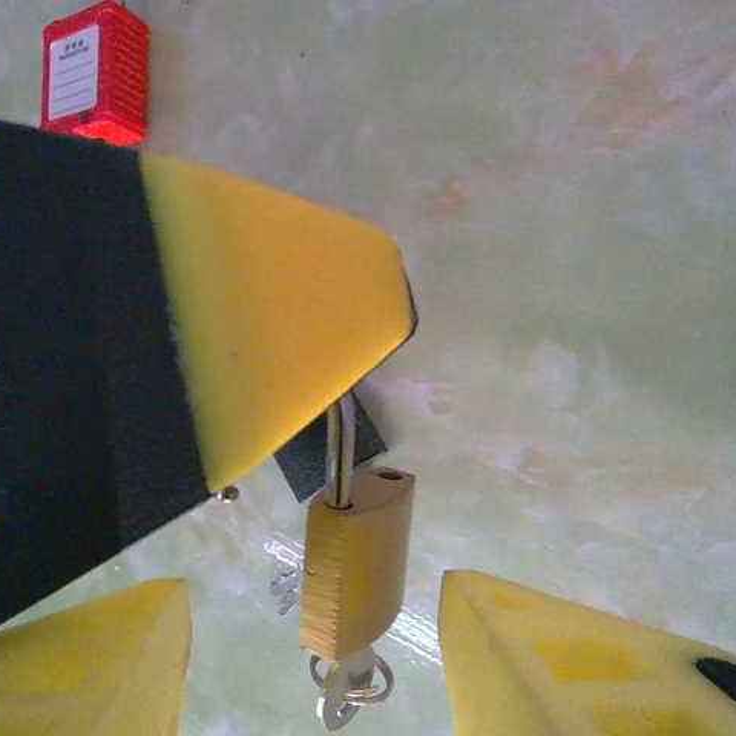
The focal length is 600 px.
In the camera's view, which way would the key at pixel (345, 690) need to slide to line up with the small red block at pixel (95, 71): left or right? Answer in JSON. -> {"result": "left"}
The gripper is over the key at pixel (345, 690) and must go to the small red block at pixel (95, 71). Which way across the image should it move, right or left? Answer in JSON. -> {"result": "left"}
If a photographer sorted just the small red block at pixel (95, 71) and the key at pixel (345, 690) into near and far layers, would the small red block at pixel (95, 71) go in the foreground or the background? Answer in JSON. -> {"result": "the background"}
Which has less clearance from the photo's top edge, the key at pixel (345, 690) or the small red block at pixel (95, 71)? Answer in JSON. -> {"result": "the small red block"}
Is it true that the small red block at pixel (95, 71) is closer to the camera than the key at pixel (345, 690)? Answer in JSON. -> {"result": "no"}
